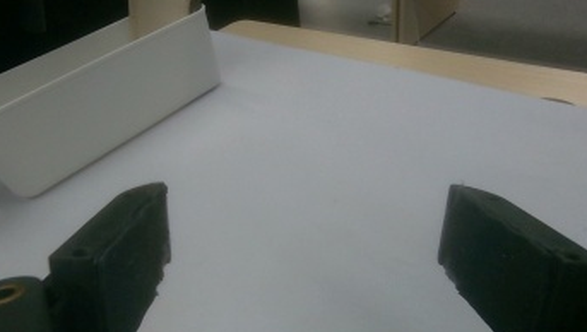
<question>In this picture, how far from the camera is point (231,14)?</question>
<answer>131.0 cm.</answer>
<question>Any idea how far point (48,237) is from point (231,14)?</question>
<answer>116.2 cm.</answer>
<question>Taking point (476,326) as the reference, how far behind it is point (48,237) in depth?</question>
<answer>10.5 cm.</answer>
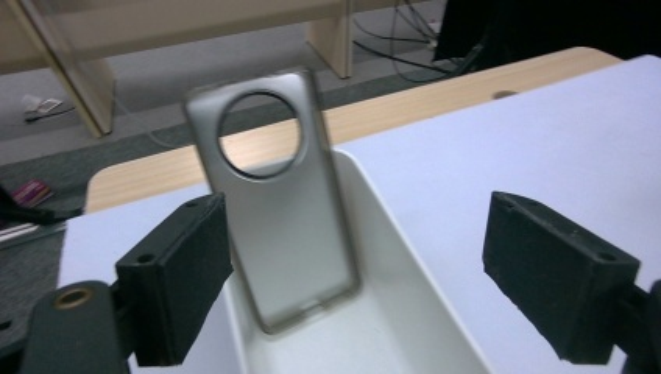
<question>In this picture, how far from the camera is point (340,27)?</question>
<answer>163.5 cm.</answer>
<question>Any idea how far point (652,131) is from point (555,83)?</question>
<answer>12.7 cm.</answer>
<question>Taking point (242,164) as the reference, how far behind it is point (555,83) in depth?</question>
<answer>7.6 cm.</answer>
